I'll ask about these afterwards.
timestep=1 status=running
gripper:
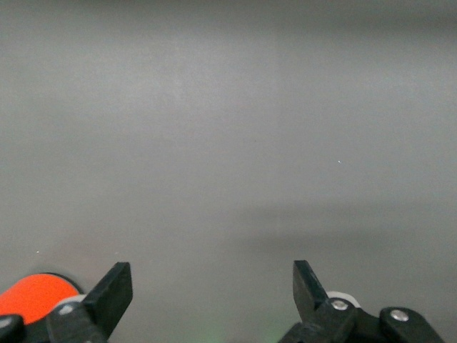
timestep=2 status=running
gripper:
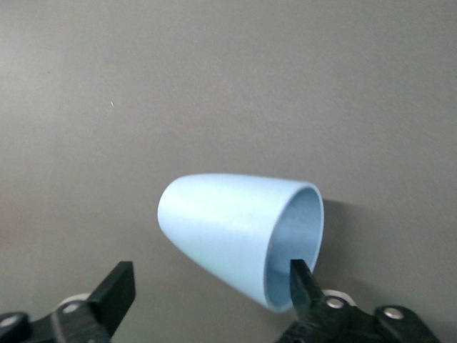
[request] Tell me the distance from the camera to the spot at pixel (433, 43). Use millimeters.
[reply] Depth: 172 mm.
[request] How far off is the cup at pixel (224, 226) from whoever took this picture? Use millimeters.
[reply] The camera is 159 mm from the cup at pixel (224, 226).
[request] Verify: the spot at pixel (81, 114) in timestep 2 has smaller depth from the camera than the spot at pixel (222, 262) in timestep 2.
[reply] no
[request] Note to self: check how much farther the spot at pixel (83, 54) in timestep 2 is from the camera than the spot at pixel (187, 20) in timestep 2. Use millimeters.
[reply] Around 103 mm deeper.
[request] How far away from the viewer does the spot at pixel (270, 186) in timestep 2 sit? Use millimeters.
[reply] Roughly 167 mm.
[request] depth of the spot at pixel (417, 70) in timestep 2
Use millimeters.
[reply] Roughly 176 mm from the viewpoint.
